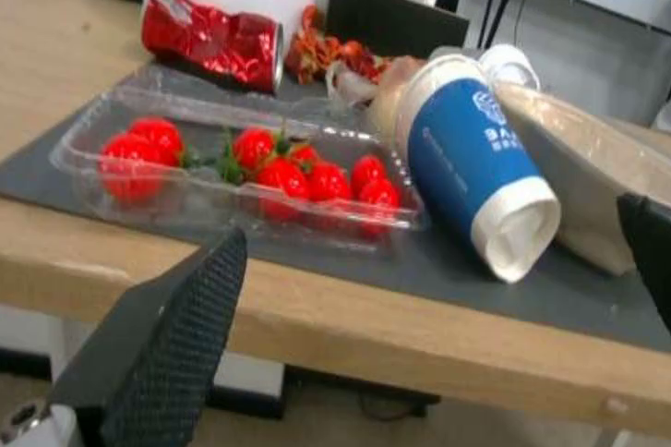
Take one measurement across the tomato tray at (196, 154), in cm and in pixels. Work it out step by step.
True size ≈ 19.4 cm
Endpoints: (60, 140), (409, 178)
Apparent size = sqrt((409 - 60)^2 + (178 - 140)^2) = 351 px
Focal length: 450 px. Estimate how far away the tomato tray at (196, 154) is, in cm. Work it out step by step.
Distance from the camera = focal length * true size / apparent size = 450 * 19.4 / 351 = 24.9 cm
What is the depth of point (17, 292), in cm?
19.6
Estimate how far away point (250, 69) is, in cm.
40.9
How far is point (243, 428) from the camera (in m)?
1.03
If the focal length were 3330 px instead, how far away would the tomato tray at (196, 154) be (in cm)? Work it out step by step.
Distance from the camera = focal length * true size / apparent size = 3330 * 19.4 / 351 = 184.1 cm
